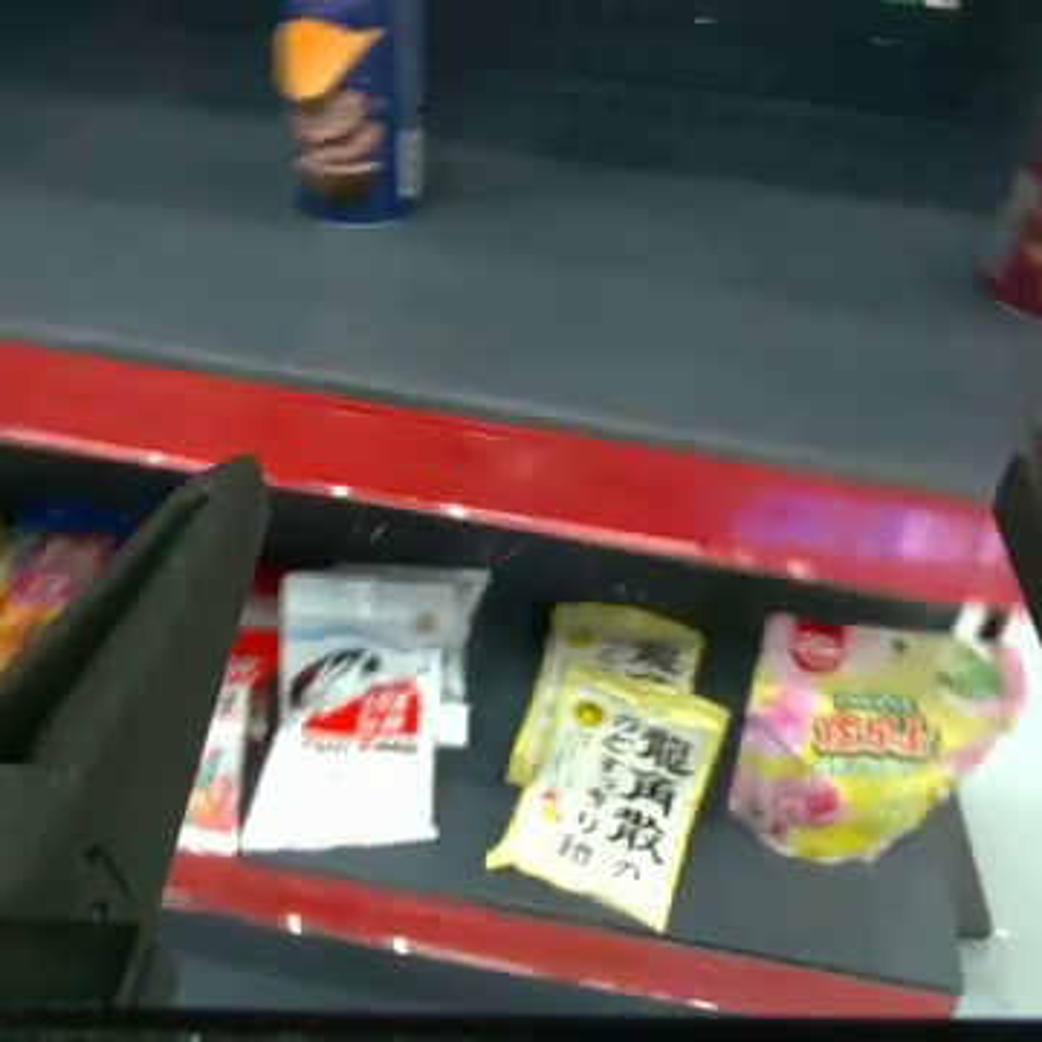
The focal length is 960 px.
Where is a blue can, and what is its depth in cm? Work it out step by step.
Pixel: (348, 102)
Opposite edges: (291, 112), (421, 109)
Size in pixels = √((421 − 291)² + (112 − 109)²) = 130 px
True size ≈ 6.5 cm
Depth = focal length × true size / size in pixels = 960 × 6.5 / 130 = 48.0 cm
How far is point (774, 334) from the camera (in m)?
0.452
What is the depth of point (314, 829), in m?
0.689
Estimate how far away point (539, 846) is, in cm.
68.2
